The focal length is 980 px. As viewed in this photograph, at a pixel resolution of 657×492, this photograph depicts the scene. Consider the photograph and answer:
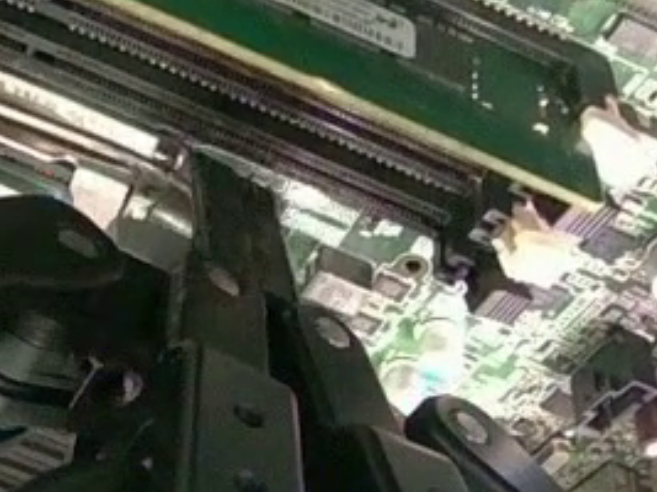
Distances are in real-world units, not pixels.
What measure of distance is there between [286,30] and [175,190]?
4.3cm

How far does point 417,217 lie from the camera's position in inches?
6.39

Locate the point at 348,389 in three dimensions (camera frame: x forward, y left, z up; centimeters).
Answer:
(11.6, -0.2, -1.7)

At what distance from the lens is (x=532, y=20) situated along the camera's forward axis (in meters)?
0.144

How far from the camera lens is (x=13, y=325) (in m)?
0.101

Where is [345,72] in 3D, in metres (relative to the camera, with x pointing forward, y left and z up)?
(0.117, -0.002, 0.020)

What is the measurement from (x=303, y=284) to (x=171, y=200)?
0.035 meters

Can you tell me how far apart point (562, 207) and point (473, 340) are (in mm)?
51

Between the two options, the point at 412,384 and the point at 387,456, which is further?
the point at 412,384

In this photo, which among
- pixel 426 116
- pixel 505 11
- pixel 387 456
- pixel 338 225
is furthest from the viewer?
pixel 338 225

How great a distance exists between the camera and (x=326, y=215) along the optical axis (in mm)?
171

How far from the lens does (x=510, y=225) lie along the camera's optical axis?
0.149 metres

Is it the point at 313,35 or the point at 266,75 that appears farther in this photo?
the point at 266,75

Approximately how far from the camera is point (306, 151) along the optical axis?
0.509 feet

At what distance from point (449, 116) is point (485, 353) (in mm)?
78

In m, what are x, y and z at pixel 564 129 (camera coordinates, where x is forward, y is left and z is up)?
(0.131, -0.029, 0.015)

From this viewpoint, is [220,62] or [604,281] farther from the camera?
[604,281]

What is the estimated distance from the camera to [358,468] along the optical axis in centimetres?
9.9

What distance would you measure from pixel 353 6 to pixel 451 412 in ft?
0.172

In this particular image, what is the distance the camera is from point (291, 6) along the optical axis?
12.0cm

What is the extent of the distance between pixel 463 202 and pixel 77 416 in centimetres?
7.5

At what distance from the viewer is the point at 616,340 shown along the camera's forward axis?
0.182 m

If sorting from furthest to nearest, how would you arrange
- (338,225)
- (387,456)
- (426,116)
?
(338,225) > (426,116) > (387,456)
